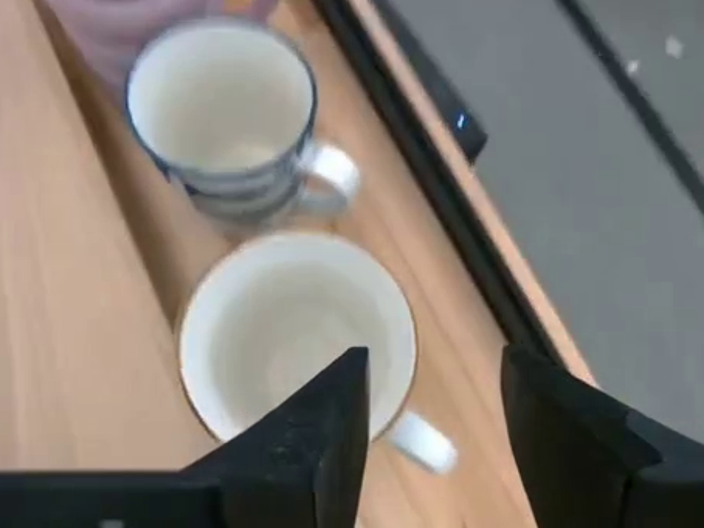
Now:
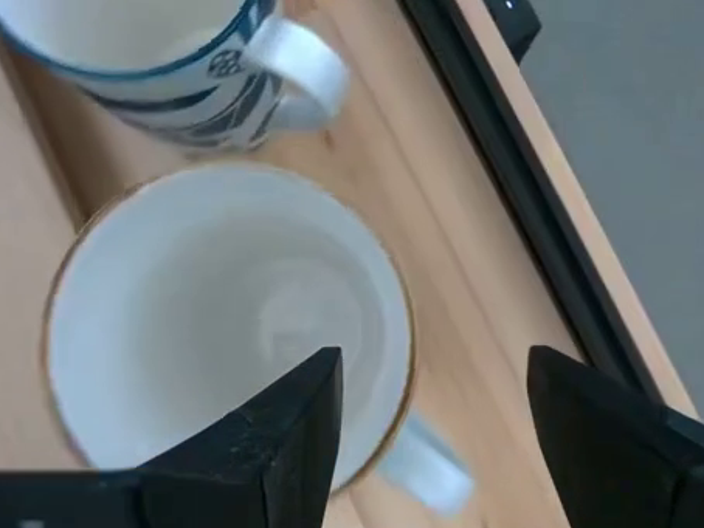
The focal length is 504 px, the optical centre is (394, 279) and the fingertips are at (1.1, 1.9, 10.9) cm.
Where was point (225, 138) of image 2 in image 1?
[267, 222]
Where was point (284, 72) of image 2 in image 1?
[323, 175]
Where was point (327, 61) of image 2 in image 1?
[351, 168]
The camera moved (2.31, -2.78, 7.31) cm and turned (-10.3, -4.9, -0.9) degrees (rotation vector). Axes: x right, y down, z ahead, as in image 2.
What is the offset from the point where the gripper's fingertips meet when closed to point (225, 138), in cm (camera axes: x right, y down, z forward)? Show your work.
Same point in image 1: (267, 222)
Lens distortion: small
Corrected for the turn = (267, 222) rotated by (10.3, 4.9, 0.9) degrees = (310, 127)
Disparity in x = 310 − 225 = 85 px
Pixels from centre = 310 − 394 = -84 px
Depth = (focal length × move right − pixels from centre × move ahead) ÷ disparity = (504 × 2.31 − (-84) × 7.31) ÷ 85 = (1164.24 − (-614.04)) ÷ 85 = 1778.28 ÷ 85 = 20.9 cm
Right of the camera = (x − centre x) × depth ÷ focal length = (225 − 394) × 20.9 ÷ 504 = -7.0 cm
Down from the camera = (y − centre y) × depth ÷ focal length = (138 − 279) × 20.9 ÷ 504 = -5.8 cm
From the fingertips = (right, down, depth) − fingertips = (-7.0, -5.8, 20.9) − (1.1, 1.9, 10.9) = (-8.1, -7.7, 10.0) cm
Would the fingertips close on that exact spot? no
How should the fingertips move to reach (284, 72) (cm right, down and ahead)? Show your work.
Same point in image 1: (323, 175)
Lens distortion: small
Corrected for the turn = (323, 175) rotated by (10.3, 4.9, 0.9) degrees = (366, 76)
Disparity in x = 366 − 284 = 82 px
Pixels from centre = 366 − 394 = -28 px
Depth = (focal length × move right − pixels from centre × move ahead) ÷ disparity = (504 × 2.31 − (-28) × 7.31) ÷ 82 = (1164.24 − (-204.68)) ÷ 82 = 1368.92 ÷ 82 = 16.7 cm
Right of the camera = (x − centre x) × depth ÷ focal length = (284 − 394) × 16.7 ÷ 504 = -3.6 cm
Down from the camera = (y − centre y) × depth ÷ focal length = (72 − 279) × 16.7 ÷ 504 = -6.9 cm
From the fingertips = (right, down, depth) − fingertips = (-3.6, -6.9, 16.7) − (1.1, 1.9, 10.9) = (-4.7, -8.8, 5.8) cm
Would the fingertips close on that exact spot? no
